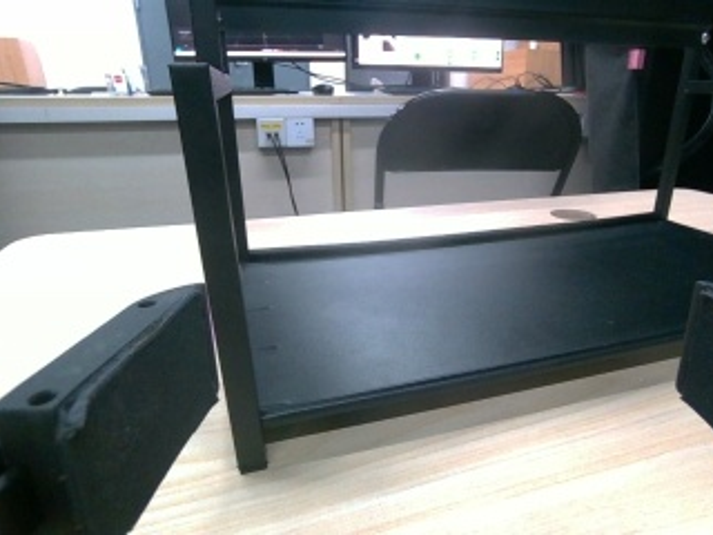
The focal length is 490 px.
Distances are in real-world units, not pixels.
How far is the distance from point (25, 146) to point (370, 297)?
4.588 ft

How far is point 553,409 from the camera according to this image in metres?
0.205

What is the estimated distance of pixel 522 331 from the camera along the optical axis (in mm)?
250

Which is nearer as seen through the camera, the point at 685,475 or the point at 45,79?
the point at 685,475

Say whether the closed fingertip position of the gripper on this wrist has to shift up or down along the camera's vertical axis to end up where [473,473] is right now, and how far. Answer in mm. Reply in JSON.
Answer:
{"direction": "down", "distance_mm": 67}

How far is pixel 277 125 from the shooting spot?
1502 millimetres

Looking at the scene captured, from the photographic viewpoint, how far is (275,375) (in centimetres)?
21.7

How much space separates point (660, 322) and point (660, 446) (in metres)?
0.098

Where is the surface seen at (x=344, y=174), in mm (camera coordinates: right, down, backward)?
(-37, -304, -1608)

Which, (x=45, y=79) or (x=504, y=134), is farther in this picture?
(x=45, y=79)

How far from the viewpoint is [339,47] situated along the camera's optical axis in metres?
1.808

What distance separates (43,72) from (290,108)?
96.69 inches

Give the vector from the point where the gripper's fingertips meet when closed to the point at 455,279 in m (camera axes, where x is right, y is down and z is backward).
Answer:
(0.047, 0.000, -0.207)

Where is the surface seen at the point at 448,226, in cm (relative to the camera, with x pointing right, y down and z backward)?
(9.5, -4.2, -49.2)

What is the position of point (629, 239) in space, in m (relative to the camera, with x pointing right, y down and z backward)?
(0.234, -0.024, -0.397)

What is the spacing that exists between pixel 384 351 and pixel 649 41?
0.329 metres

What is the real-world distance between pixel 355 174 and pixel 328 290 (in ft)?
4.416

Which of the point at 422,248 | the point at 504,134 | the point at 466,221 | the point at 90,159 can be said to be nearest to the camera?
the point at 422,248

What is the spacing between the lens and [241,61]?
1.749 meters

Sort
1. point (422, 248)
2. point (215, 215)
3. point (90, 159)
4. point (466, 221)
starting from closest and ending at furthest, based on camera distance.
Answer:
point (215, 215) < point (422, 248) < point (466, 221) < point (90, 159)

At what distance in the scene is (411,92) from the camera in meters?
1.662

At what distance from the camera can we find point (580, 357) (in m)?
0.220

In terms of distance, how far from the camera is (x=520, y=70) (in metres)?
2.097

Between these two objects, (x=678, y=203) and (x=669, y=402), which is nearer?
(x=669, y=402)

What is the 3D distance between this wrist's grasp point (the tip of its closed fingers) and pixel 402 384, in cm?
10.3

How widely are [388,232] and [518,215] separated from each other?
15.9 centimetres

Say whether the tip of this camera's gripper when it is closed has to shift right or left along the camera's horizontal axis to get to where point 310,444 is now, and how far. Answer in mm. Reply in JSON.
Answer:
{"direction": "left", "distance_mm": 37}
